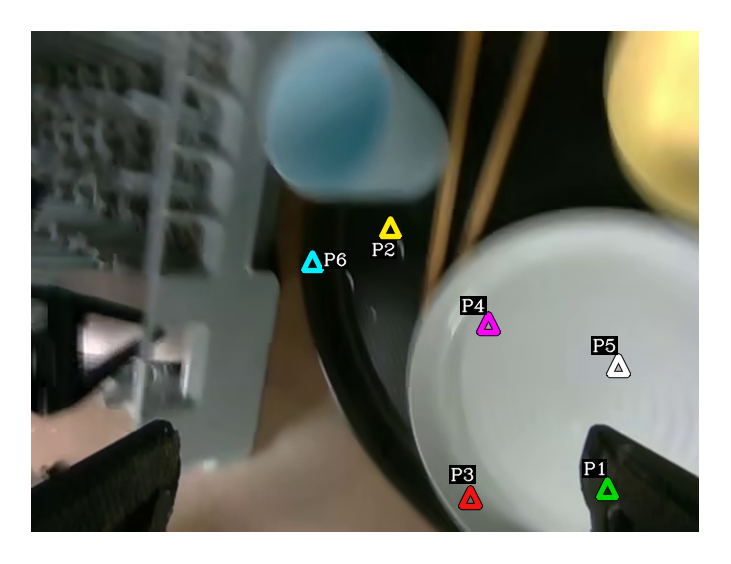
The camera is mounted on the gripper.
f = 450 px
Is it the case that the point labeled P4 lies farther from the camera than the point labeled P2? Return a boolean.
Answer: False
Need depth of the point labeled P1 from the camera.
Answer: 8.3 cm
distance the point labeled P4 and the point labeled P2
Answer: 8.8 cm
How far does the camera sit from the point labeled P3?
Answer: 25.4 cm
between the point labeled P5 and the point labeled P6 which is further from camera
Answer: The point labeled P6
